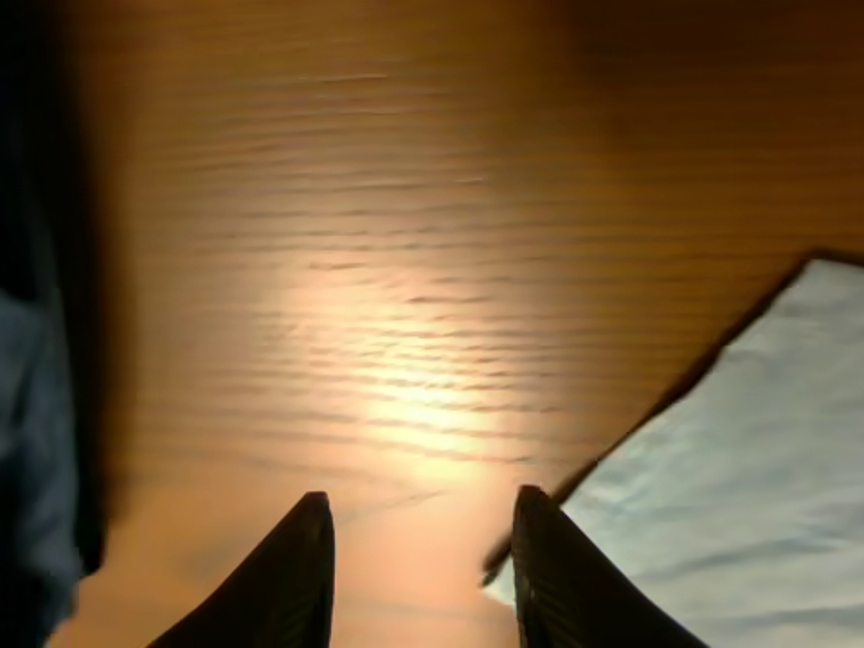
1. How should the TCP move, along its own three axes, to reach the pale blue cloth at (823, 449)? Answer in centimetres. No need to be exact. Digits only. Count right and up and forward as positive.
(12, -4, 7)
